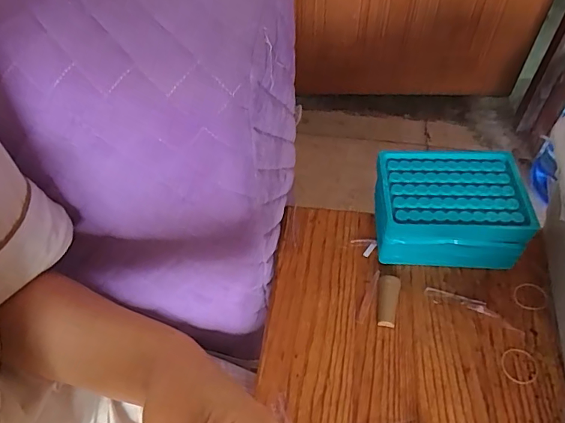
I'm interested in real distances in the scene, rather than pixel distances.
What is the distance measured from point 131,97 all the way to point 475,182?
0.31 metres

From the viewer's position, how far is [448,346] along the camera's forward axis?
40.3 centimetres

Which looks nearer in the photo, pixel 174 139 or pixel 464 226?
pixel 174 139

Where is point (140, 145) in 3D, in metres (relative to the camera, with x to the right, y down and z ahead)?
(-0.102, -0.047, 0.320)

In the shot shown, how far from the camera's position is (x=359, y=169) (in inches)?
47.87

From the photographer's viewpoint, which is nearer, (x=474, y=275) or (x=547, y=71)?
(x=474, y=275)

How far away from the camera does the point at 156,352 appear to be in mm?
260

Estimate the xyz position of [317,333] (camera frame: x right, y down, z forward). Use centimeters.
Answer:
(3.3, 11.3, 41.5)

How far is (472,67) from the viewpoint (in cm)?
128.6

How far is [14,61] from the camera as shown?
31.0 centimetres

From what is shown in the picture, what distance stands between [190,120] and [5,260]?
0.16m

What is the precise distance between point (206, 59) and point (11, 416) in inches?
11.00

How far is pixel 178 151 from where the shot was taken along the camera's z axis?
12.47 inches

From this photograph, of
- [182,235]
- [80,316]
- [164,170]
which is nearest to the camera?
[80,316]

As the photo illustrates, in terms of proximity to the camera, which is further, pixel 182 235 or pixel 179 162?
pixel 182 235

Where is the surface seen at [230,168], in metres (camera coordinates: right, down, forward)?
(-0.038, -0.031, 0.323)

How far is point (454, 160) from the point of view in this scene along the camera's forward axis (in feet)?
1.44

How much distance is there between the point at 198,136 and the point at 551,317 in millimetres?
359

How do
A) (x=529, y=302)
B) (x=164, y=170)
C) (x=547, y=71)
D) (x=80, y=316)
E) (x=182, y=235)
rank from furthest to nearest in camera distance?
1. (x=547, y=71)
2. (x=529, y=302)
3. (x=182, y=235)
4. (x=164, y=170)
5. (x=80, y=316)

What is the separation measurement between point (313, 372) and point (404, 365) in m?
0.08

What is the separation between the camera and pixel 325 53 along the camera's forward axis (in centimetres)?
135.7

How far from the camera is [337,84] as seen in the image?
1.40m

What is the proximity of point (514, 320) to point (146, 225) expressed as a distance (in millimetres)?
343
